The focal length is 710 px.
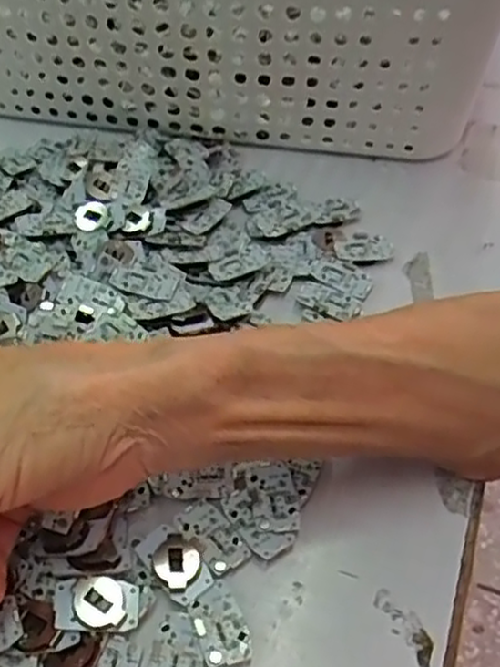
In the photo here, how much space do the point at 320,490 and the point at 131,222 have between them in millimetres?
163

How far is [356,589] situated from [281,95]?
260 millimetres

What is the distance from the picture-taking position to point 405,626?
0.833 feet

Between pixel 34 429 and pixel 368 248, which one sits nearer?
pixel 34 429

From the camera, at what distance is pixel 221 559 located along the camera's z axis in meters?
0.259

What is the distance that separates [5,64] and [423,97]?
23.4 centimetres

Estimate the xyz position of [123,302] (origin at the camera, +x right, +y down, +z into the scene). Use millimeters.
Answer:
(-58, -14, 317)

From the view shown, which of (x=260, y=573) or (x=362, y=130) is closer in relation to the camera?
(x=260, y=573)

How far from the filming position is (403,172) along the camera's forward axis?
0.419m

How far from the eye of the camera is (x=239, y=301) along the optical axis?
1.088 ft

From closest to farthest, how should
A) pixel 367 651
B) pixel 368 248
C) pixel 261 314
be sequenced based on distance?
pixel 367 651, pixel 261 314, pixel 368 248

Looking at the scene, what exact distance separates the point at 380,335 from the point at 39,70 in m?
0.272

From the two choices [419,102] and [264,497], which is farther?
[419,102]

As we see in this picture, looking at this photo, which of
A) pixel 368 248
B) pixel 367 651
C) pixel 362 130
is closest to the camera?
pixel 367 651

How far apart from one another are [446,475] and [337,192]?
0.171 metres

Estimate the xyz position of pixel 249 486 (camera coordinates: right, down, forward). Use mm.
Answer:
(-1, 61, 278)

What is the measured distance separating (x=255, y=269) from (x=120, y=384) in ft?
0.513

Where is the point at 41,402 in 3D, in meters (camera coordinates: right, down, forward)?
(-0.059, 0.020, 0.195)

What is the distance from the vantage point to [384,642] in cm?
25.0

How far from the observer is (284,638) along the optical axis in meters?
0.248

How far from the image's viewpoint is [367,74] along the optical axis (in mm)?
378

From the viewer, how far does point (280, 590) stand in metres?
0.259

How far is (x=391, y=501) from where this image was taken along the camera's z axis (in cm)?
28.5
